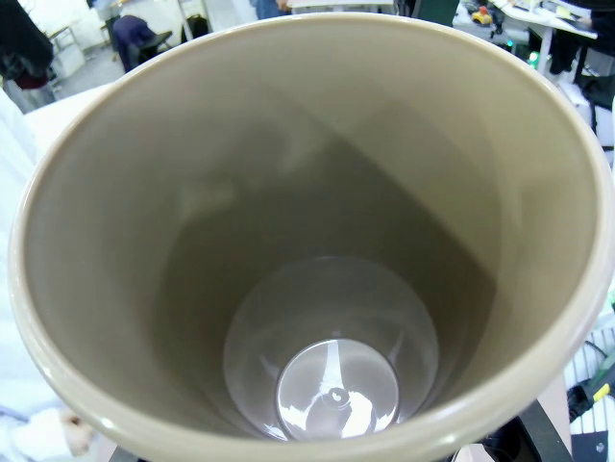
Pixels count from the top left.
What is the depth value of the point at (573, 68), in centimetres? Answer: I'd estimate 166.2 cm.
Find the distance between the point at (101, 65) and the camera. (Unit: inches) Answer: It's roughly 153.9 in from the lens.
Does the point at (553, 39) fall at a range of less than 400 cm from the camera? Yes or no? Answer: Yes
